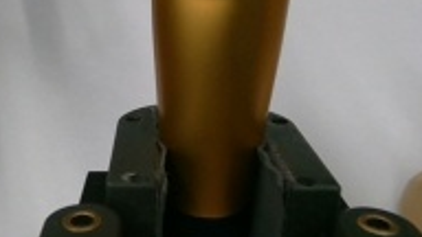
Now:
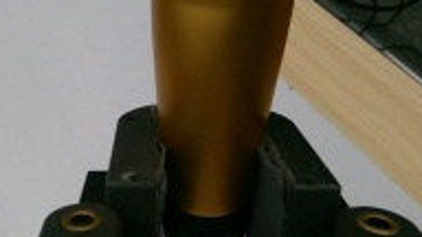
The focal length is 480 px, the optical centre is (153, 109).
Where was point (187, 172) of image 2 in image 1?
on the gripper
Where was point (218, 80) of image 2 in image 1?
on the gripper
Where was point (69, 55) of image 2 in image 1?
out of view
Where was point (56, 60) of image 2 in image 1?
out of view
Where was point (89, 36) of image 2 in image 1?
out of view
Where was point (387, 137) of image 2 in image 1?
out of view
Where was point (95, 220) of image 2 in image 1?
on the gripper
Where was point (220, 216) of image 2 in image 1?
on the gripper
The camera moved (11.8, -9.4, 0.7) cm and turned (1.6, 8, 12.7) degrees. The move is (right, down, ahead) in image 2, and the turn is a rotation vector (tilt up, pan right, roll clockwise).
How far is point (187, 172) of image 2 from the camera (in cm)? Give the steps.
Same point in image 1: it moves with the camera, so can't triangulate
Estimated depth: about 8.5 cm
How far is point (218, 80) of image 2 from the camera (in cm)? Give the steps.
Same point in image 1: it moves with the camera, so can't triangulate
Estimated depth: about 7.5 cm
